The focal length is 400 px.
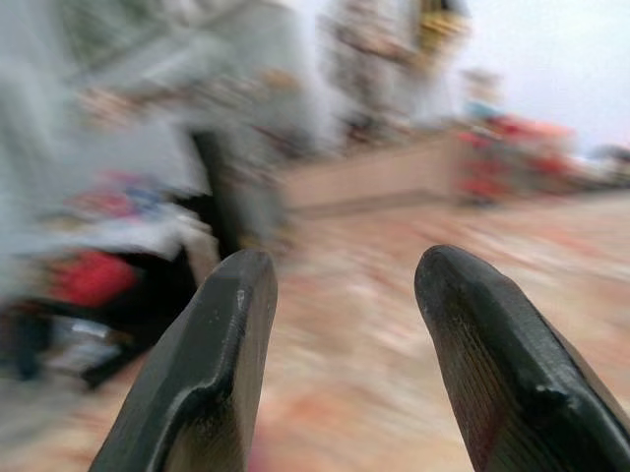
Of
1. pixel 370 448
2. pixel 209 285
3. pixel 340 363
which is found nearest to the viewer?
pixel 209 285

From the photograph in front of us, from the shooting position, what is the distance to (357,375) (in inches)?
15.91

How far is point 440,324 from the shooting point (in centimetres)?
8.8

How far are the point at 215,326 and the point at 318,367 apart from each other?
1.279ft

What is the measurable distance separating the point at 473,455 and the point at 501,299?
0.031 m

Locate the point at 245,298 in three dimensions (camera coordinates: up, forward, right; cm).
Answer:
(-1.1, 7.2, -1.3)

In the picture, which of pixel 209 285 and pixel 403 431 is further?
pixel 403 431

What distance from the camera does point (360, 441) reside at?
319 mm

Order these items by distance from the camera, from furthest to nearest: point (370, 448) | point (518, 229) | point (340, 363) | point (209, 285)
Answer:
point (518, 229) → point (340, 363) → point (370, 448) → point (209, 285)

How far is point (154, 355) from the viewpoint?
0.063 m

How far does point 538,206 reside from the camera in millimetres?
889

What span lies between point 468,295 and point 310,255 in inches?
31.86

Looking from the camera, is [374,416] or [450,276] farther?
[374,416]

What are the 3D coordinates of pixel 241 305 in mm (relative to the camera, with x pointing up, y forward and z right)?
(-12, 69, -13)

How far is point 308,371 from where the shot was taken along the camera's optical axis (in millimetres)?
430

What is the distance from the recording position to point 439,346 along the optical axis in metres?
0.092

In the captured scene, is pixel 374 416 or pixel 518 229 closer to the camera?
pixel 374 416

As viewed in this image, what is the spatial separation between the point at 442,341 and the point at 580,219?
0.881 m

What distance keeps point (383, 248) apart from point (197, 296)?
77.4 cm

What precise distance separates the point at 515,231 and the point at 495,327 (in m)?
0.820

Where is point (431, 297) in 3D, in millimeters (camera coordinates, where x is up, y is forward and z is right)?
(-14, 92, 26)

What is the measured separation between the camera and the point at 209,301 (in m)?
0.070

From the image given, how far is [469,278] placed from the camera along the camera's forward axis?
0.257 feet
